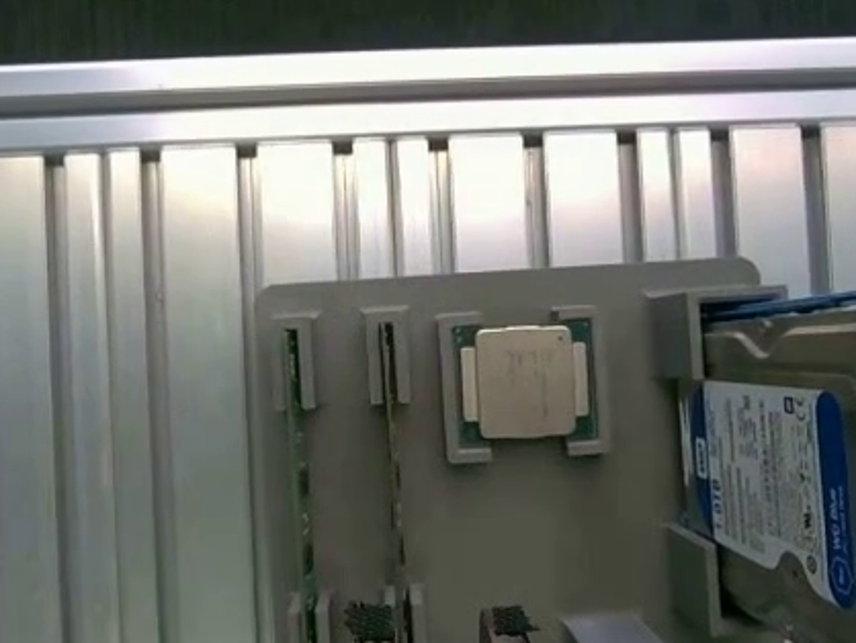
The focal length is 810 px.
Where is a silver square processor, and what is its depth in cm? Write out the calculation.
Location: (527, 363)
Endpoints: (524, 329), (527, 437)
Size in pixels = sqrt((527 - 524)^2 + (437 - 329)^2) = 108 px
Physical size ≈ 4.2 cm
Distance from the camera = focal length * physical size / size in pixels = 810 * 4.2 / 108 = 31.5 cm
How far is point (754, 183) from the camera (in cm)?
34.1
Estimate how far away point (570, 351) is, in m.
0.315
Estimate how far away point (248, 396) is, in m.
0.332
